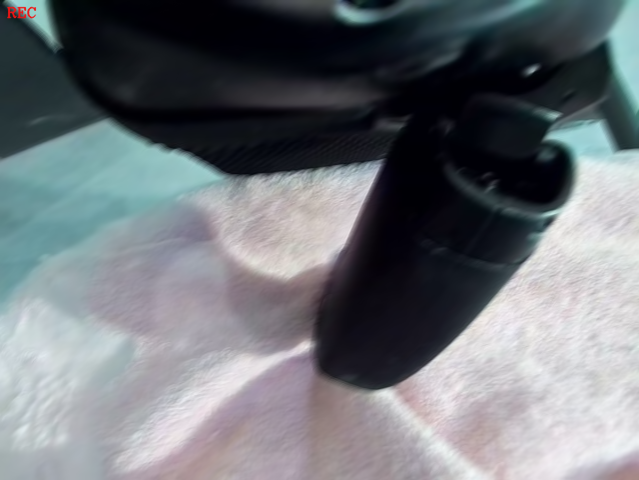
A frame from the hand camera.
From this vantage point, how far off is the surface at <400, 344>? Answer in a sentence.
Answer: Along the camera's viewing axis, the surface at <400, 344> is 6.7cm out.
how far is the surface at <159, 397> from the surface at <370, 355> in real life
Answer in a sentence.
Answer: distance from the surface at <370, 355> to the surface at <159, 397> is roughly 6.5cm
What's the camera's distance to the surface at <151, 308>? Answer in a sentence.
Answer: In camera coordinates, the surface at <151, 308> has a depth of 9.8cm.
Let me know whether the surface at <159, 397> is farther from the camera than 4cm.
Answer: yes
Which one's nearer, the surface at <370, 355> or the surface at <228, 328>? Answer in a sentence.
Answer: Of the surface at <370, 355> and the surface at <228, 328>, the one in front from the camera's view is the surface at <370, 355>.
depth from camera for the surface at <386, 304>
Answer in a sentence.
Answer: The estimated depth of the surface at <386, 304> from the camera is 6.1cm.
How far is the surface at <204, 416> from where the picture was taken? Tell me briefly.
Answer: From the lens, the surface at <204, 416> is about 8.7cm away.
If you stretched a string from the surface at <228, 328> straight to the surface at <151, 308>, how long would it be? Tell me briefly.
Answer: Straight-line distance, the surface at <228, 328> to the surface at <151, 308>: 2.7cm.
